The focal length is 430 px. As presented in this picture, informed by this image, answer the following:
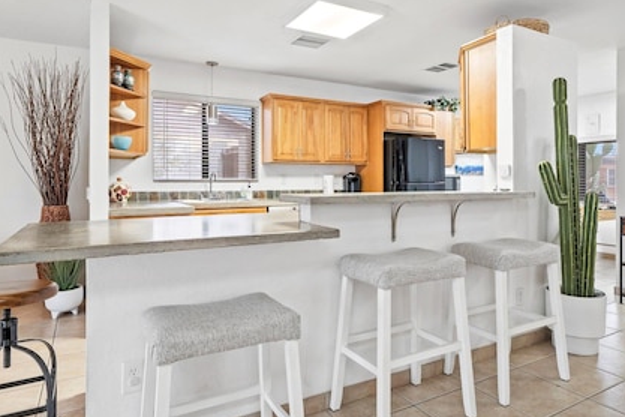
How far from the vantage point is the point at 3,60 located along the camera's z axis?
4033 millimetres

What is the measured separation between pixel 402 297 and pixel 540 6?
238 cm

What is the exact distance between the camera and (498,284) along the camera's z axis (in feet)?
7.01

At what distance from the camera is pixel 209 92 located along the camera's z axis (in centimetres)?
495

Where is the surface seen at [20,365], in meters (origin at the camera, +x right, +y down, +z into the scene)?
(-1.74, 0.93, 2.74)

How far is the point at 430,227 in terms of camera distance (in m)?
2.41

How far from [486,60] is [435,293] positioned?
171 centimetres

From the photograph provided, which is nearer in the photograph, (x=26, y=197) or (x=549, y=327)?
(x=549, y=327)

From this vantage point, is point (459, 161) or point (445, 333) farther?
point (459, 161)

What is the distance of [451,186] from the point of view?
240 inches

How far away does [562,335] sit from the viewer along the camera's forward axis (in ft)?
7.63

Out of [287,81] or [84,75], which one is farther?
[287,81]

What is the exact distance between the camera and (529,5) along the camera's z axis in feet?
9.87

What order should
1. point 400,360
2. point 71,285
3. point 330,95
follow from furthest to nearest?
point 330,95
point 71,285
point 400,360

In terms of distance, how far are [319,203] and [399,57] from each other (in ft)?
9.96

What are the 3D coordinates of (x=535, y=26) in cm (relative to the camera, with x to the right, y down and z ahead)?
(156, -127, 290)

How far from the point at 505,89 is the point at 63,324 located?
3.68 meters

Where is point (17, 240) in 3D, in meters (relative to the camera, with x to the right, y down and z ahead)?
(-0.94, 0.10, 1.44)

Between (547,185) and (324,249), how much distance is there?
1.53 m

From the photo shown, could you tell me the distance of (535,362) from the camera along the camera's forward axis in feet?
8.50

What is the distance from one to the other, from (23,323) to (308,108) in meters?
3.46

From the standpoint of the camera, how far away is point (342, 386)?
2102 millimetres

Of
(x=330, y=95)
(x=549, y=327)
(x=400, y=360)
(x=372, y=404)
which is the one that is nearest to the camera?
(x=400, y=360)
